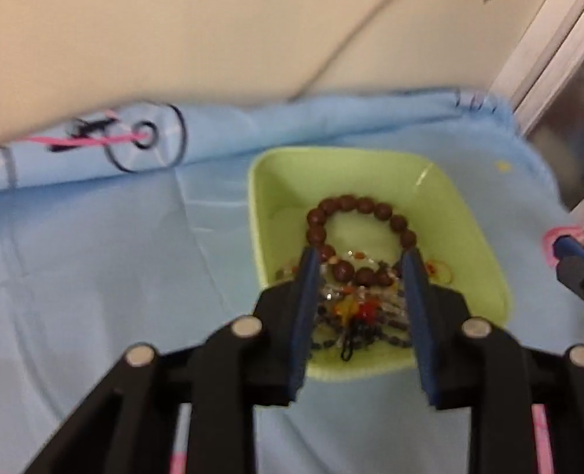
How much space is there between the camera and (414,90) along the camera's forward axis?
1.349 feet

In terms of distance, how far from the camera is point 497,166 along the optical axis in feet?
1.319

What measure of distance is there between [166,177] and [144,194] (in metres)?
0.024

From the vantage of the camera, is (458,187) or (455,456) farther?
(458,187)

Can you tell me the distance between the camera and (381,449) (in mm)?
203

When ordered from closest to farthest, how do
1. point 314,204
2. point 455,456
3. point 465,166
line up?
point 455,456, point 314,204, point 465,166

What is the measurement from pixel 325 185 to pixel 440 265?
118 mm

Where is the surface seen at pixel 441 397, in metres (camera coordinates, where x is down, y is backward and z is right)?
(0.035, -0.066, 0.030)

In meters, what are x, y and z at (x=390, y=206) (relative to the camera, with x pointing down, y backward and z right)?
(-0.026, -0.305, 0.086)

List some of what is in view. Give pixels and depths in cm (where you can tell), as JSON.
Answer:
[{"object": "blue cartoon-print cloth", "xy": [123, 275], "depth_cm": 23.2}, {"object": "light green tray", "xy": [258, 228], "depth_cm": 22.3}, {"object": "brown wooden bead bracelet", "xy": [359, 204]}]

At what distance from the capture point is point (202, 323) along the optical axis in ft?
0.753

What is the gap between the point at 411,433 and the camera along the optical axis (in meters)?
0.211

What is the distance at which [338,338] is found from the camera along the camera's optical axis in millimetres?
236

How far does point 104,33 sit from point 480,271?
333 millimetres

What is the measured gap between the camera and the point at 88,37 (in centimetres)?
19.9

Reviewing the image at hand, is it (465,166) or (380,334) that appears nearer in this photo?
(380,334)

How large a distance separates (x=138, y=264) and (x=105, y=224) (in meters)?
0.042

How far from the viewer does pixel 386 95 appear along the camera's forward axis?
1.230ft
